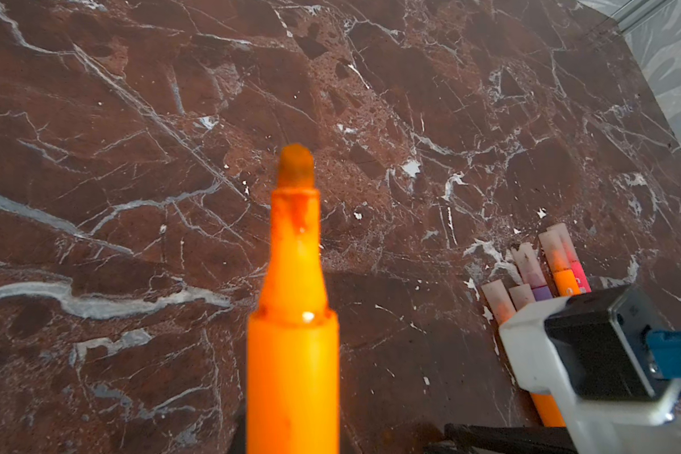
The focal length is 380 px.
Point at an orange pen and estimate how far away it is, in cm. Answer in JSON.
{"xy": [293, 380], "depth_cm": 5.7}
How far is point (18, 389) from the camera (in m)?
0.170
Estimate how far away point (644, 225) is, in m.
0.455
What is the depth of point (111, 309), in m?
0.197
